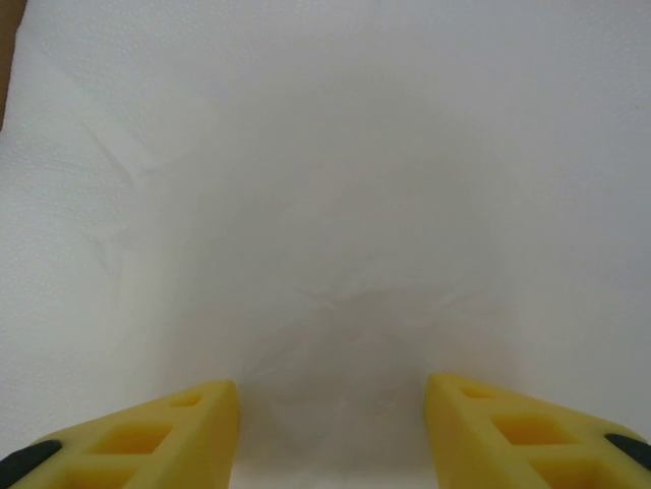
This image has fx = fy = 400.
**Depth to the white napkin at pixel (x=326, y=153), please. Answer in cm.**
It's roughly 10.2 centimetres from the lens.

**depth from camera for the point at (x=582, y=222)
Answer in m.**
About 0.095 metres.

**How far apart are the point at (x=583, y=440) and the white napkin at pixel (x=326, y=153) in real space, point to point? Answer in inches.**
About 3.1 inches, straight-line.

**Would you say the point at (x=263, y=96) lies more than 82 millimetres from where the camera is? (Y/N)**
Y

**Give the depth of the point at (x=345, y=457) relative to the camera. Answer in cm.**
9.5 centimetres, roughly.

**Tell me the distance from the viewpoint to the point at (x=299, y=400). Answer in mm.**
Roughly 96 millimetres.

